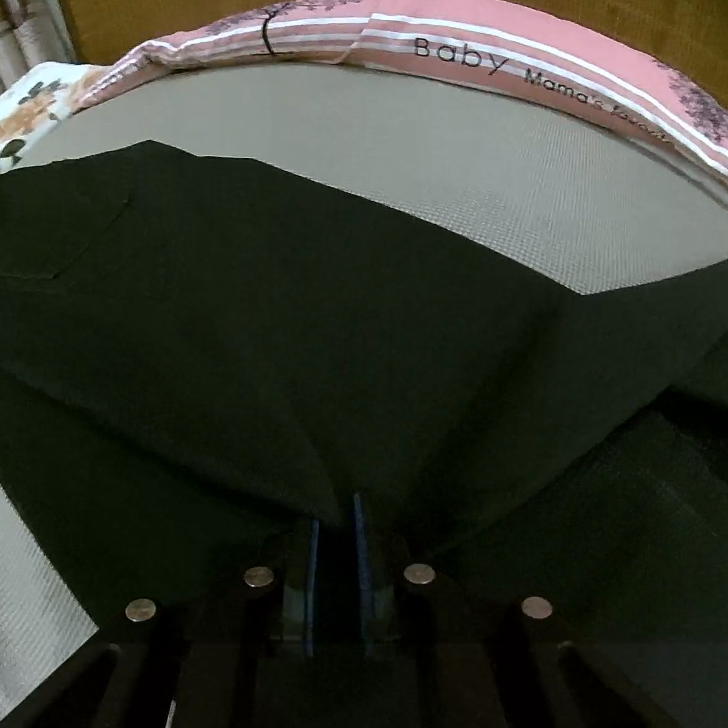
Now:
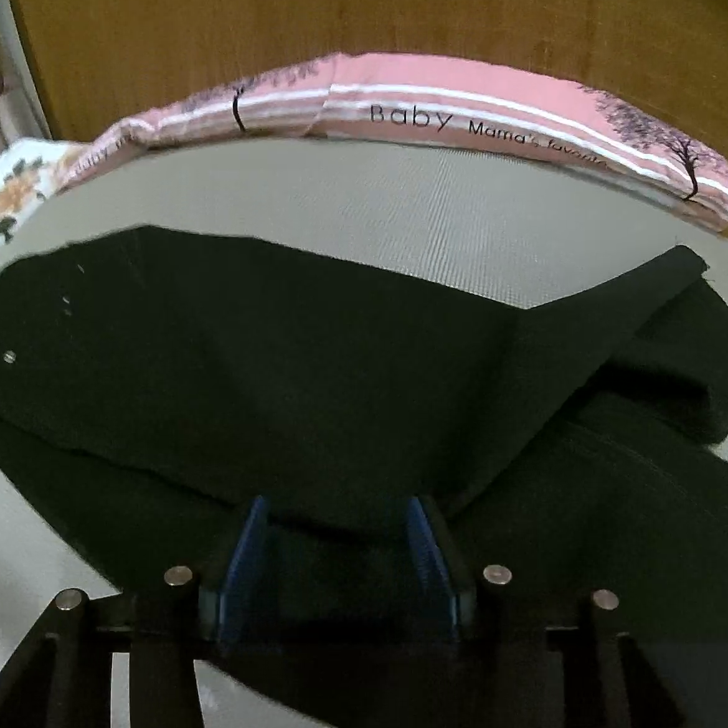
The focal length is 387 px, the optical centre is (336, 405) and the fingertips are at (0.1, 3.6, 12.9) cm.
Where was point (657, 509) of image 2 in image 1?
[678, 563]
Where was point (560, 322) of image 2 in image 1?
[622, 320]
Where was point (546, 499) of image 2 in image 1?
[561, 536]
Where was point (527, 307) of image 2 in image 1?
[583, 293]
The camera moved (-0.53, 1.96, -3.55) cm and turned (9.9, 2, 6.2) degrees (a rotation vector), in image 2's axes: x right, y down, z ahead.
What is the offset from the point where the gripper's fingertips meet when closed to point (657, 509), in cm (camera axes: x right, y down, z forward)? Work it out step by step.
Same point in image 1: (678, 563)
Lens distortion: too large to triangulate
Depth by eye ≈ 14.1 cm
Right of the camera ≈ 16.4 cm
Down from the camera ≈ 5.3 cm
From the fingertips = (right, down, depth) - fingertips = (16.4, 5.3, 14.1) - (0.1, 3.6, 12.9) = (16.3, 1.7, 1.2) cm
If I closed now, would that point be between the fingertips? no
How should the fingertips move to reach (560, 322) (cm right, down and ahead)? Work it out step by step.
Same point in image 1: (622, 320)
Lens distortion: too large to triangulate
Depth by eye ≈ 17.9 cm
Right of the camera ≈ 12.0 cm
Down from the camera ≈ -4.4 cm
From the fingertips = (right, down, depth) - fingertips = (12.0, -4.4, 17.9) - (0.1, 3.6, 12.9) = (11.9, -8.0, 5.0) cm
If I closed now, would that point be between the fingertips? no
